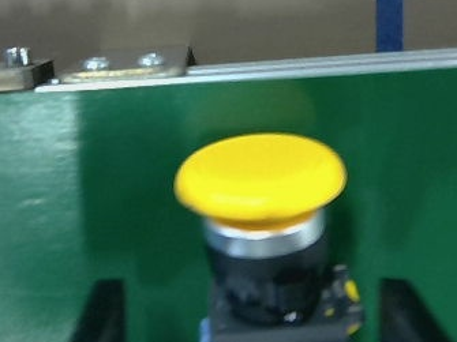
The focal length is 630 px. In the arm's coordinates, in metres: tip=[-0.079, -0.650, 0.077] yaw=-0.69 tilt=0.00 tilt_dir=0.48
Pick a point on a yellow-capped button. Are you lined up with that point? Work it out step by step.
Yellow-capped button: pixel (257, 180)
Going straight down, the gripper lands at: (260, 308)
Gap right in the image ≈ -0.001 m
Gap up in the image ≈ 0.036 m
Image right, in the arm's axes = (cos(yaw), sin(yaw)) = (cos(-0.69), sin(-0.69)) = (0.771, -0.637)
Image up, in the arm's axes = (-sin(yaw), cos(yaw)) = (0.637, 0.771)
Move = gap right × image right + gap up × image up = -0.001 × (0.771, -0.637) + 0.036 × (0.637, 0.771) = (0.022, 0.028) m
New position = tip + move = (-0.079, -0.650) + (0.022, 0.028) = (-0.057, -0.622) m
Distance to move = √(0.022² + 0.028²) = 0.036 m
Lined up (within 0.02 m)? 0.036 ≥ 0.02, so no
